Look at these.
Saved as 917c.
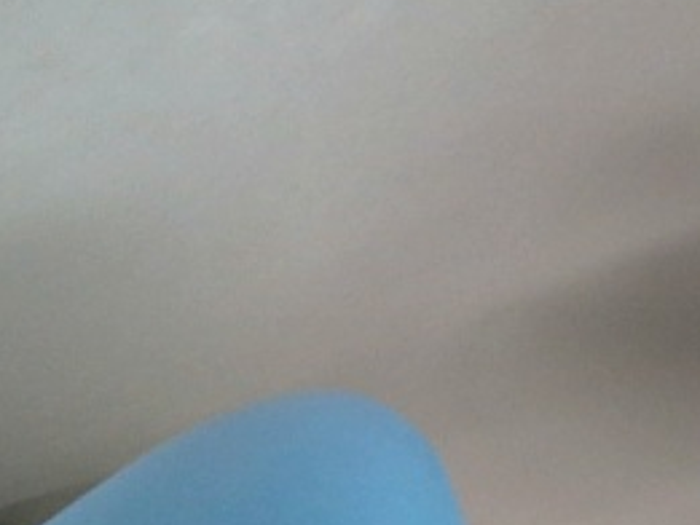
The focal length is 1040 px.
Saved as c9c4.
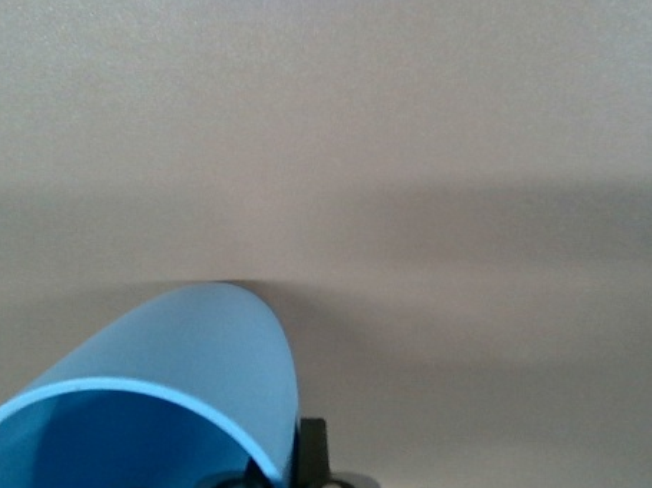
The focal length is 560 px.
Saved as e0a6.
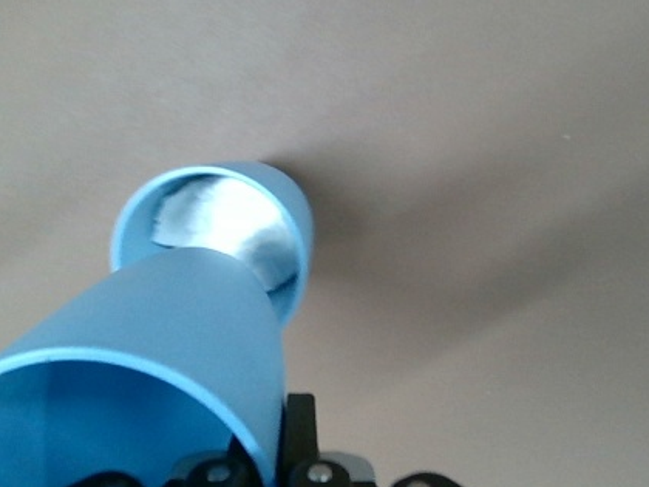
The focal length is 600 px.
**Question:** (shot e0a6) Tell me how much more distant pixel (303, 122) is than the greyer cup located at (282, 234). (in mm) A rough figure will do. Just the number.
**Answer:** 44

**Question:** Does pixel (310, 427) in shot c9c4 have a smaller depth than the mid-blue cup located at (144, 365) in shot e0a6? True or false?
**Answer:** False.

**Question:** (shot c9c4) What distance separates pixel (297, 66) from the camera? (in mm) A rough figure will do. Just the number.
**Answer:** 197

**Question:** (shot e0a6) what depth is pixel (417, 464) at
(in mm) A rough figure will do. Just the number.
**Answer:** 367

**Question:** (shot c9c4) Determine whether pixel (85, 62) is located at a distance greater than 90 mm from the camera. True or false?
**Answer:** True.

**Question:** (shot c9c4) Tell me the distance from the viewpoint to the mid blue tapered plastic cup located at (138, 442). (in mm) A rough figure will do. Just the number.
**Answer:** 190

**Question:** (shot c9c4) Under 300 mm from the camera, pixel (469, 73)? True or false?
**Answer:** True.

